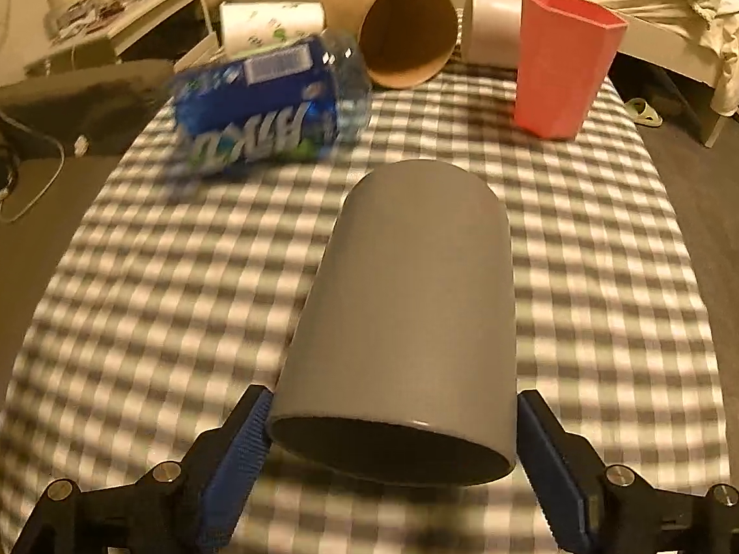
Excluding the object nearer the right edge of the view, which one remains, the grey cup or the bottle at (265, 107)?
the bottle
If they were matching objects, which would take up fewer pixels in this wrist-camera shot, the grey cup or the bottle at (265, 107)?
the bottle
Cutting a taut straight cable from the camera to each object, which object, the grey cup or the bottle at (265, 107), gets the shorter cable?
the grey cup
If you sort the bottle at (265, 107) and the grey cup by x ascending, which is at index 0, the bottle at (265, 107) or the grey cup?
the bottle
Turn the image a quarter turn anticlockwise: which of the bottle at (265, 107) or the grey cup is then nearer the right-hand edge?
the grey cup
